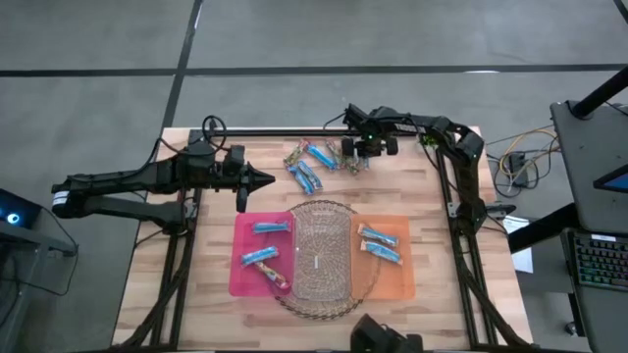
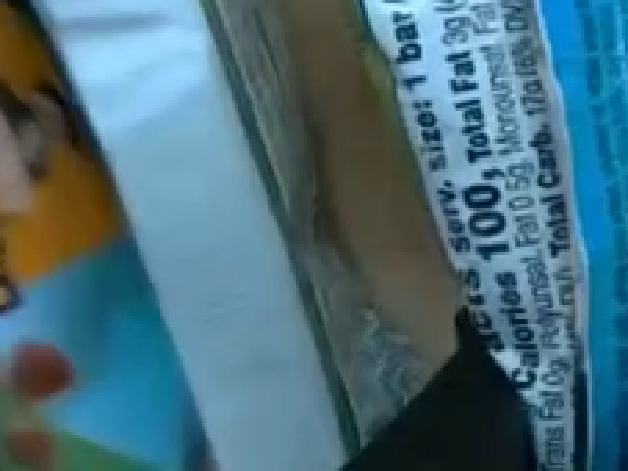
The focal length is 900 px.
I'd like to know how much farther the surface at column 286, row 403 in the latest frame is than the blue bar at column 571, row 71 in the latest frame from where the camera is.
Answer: Approximately 2.8 centimetres
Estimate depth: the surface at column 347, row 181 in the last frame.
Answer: Approximately 12.3 centimetres
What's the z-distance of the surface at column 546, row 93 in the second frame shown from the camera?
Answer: Approximately 7.4 centimetres
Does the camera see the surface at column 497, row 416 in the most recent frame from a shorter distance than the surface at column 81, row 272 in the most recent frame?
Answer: Yes
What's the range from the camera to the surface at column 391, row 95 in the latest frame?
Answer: Approximately 7.8 centimetres
